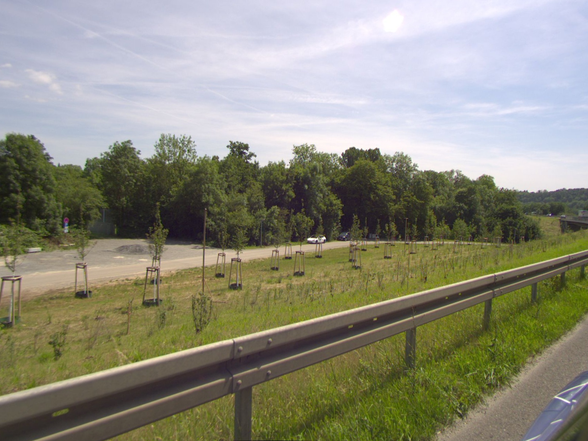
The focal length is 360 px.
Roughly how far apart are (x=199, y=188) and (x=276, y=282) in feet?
112

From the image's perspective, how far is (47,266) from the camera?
2919cm

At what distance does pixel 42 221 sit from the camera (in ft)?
135

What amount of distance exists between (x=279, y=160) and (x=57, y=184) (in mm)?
35329

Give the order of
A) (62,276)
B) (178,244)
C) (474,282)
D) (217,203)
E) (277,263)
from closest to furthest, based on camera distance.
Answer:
(474,282) → (62,276) → (277,263) → (178,244) → (217,203)

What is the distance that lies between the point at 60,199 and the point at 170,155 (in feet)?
67.7

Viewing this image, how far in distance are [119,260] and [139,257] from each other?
9.48 ft

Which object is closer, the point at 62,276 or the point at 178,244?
the point at 62,276

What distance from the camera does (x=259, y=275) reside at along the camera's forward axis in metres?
27.1

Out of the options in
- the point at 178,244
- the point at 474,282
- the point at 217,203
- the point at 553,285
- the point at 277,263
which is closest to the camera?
the point at 553,285

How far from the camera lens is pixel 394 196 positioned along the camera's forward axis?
3152 inches

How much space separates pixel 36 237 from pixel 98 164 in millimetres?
20881

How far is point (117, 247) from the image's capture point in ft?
138

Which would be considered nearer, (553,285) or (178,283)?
(553,285)

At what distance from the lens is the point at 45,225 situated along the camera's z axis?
41.6 meters

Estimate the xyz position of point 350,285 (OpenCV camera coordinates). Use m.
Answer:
(3.18, 3.53, 20.94)

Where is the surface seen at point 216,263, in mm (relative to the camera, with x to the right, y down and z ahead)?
(-7723, 4088, 35794)

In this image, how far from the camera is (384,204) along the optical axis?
80.1m

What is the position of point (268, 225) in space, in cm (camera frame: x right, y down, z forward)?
(-406, 79, 5691)

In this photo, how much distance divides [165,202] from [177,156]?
787cm

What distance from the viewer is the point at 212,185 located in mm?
55894

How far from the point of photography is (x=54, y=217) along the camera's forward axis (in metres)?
44.7

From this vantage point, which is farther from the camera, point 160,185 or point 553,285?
point 160,185
